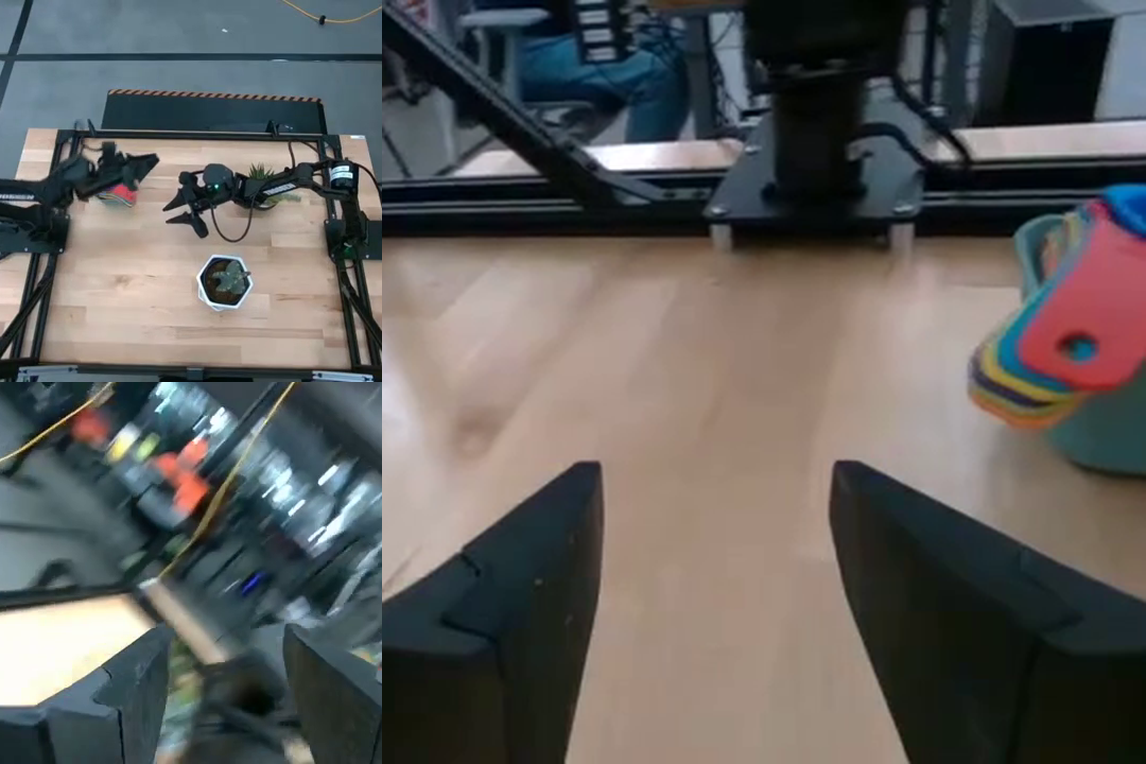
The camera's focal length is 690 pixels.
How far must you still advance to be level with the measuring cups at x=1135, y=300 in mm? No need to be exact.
93
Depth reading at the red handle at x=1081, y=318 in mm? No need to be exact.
193
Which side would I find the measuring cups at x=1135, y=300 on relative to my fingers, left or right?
right
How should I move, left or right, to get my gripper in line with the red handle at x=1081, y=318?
right
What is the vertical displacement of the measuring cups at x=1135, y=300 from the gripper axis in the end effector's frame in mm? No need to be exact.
up 9
